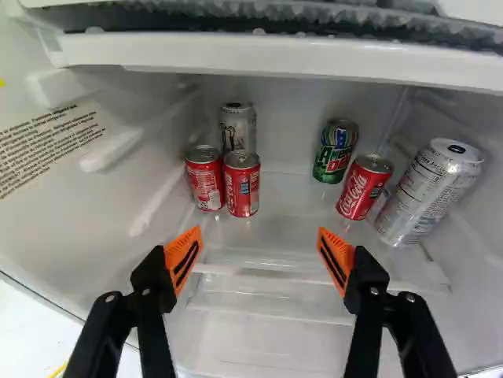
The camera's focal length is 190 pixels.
Q: Ignore everything else; how wide is the green can at (335, 152)?
A: 64 mm
Q: How long is the green can at (335, 152) please?
A: 125 mm
Q: Report the point-to-point distance between the large silver can at (429, 191) and the white ledge.
A: 244 mm
Q: Looking at this photo, what's the depth of the green can at (335, 152)?
A: 350 mm
